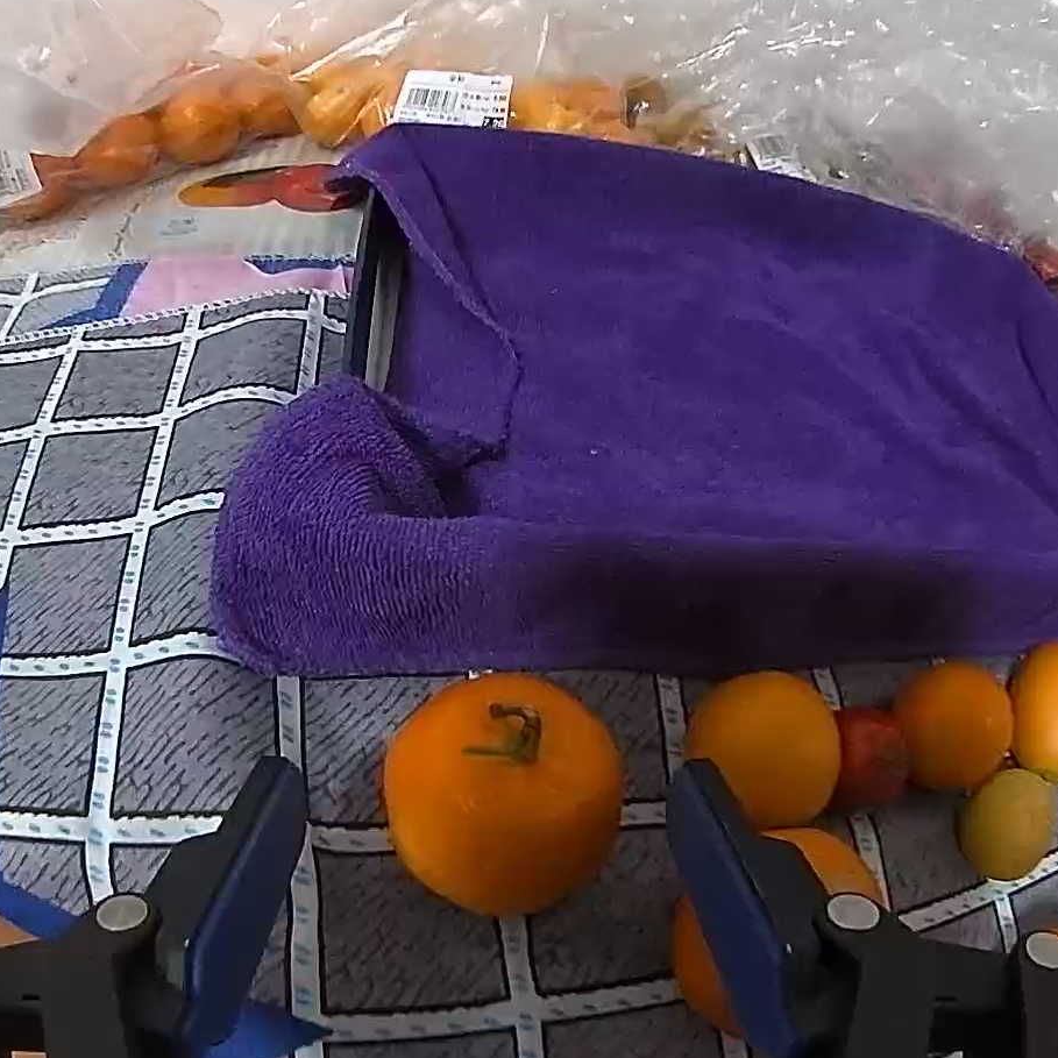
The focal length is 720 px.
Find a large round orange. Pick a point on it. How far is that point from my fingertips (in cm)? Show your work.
Where the fingertips would meet: pixel (483, 775), depth ≈ 13.1 cm
Large round orange: pixel (505, 794), depth ≈ 10.9 cm
Ahead = object depth − fingertip depth = 10.9 − 13.1 = -2.2 cm
Right of the fingertips ≈ 0.3 cm
Down from the fingertips ≈ -0.3 cm
Distance = √(ahead² + right² + down²) = √((-2.2)² + 0.3² + (-0.3)²) = 2.2 cm
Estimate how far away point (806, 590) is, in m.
0.143
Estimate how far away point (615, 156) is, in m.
0.245
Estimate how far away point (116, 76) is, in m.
0.194
